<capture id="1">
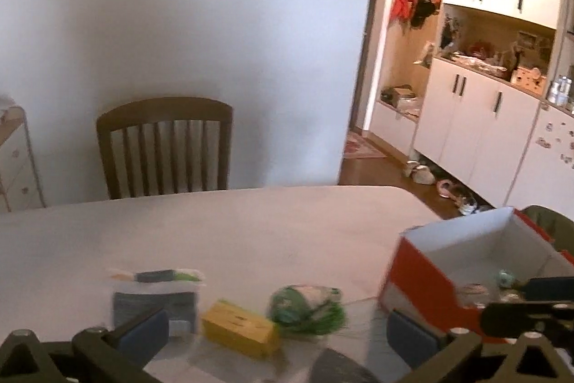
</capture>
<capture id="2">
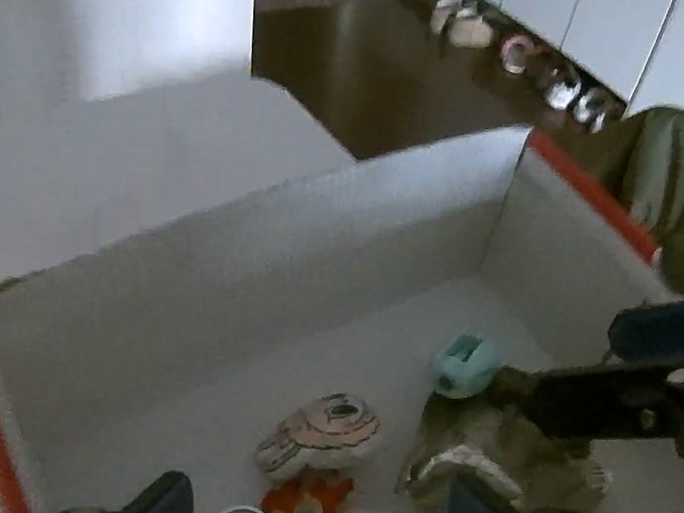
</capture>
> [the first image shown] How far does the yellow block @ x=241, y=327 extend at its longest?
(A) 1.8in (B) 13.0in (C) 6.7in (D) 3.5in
(D) 3.5in
